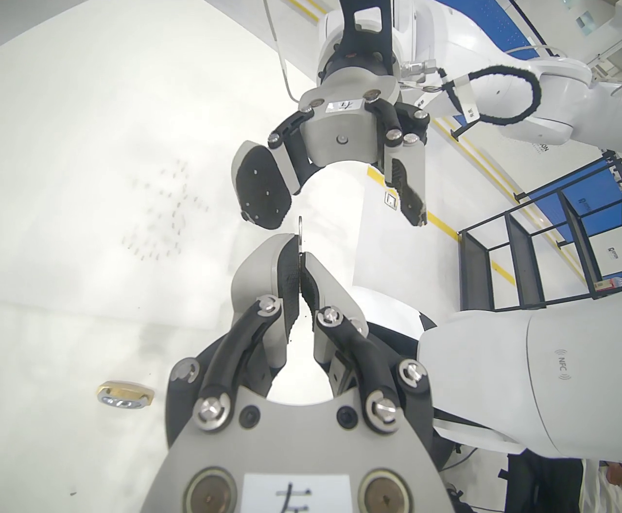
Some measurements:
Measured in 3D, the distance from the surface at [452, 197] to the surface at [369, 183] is 124 cm.
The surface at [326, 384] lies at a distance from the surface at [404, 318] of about 69 cm.
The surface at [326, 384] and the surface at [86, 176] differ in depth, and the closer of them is the surface at [86, 176].
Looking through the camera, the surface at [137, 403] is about 18 cm away.
